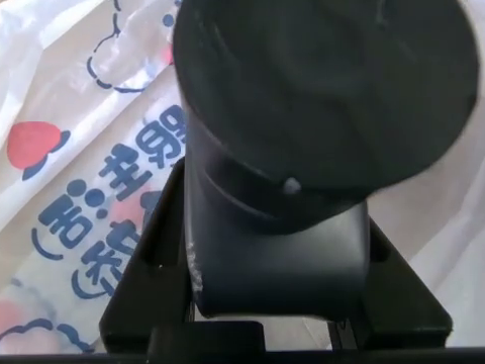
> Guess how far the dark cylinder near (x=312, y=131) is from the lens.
Looks like 45 millimetres.
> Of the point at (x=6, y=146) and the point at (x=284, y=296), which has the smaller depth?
The point at (x=284, y=296), by the look of it.
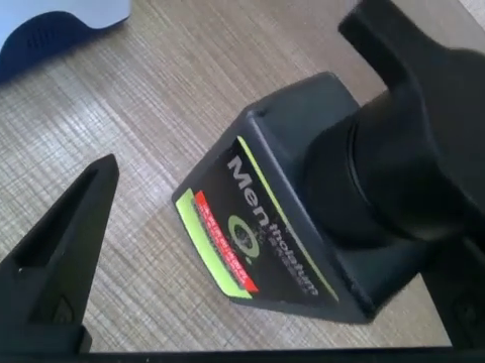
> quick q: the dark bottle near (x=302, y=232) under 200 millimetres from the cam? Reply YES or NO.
YES
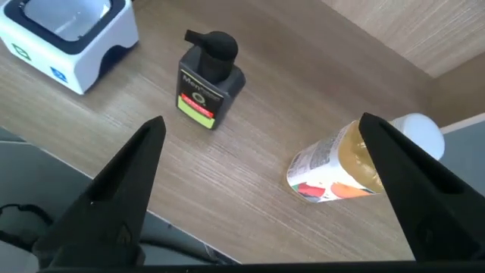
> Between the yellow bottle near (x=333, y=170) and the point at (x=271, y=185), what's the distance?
116 millimetres or so.
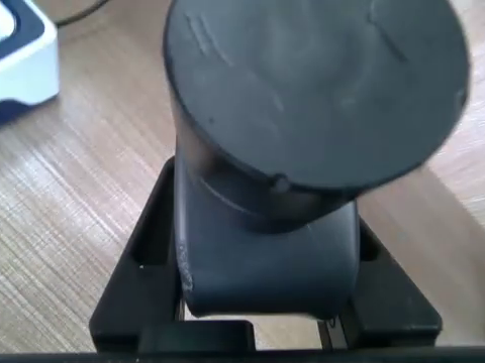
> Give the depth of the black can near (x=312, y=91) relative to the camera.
Its depth is about 45 millimetres.
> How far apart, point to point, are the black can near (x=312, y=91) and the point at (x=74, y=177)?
Just about 220 millimetres.
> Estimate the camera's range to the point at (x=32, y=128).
It's roughly 219 millimetres from the lens.
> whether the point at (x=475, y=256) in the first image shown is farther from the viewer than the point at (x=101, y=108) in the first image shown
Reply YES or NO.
YES
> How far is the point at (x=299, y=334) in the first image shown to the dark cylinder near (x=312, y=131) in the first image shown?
Somewhere around 137 millimetres.
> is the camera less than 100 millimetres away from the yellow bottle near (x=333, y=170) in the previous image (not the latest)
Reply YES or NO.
NO
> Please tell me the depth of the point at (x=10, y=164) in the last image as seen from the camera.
Looks like 206 millimetres.
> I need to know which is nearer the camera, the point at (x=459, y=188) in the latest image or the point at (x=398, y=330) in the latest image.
The point at (x=398, y=330) in the latest image.
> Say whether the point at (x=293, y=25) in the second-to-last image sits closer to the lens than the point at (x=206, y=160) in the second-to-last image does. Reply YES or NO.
NO
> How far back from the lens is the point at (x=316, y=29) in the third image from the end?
Its depth is about 230 millimetres.
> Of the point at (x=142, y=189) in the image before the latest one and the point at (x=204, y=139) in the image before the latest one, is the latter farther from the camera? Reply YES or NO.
YES
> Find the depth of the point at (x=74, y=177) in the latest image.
223 millimetres.
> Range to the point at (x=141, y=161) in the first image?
Looks like 167 millimetres.
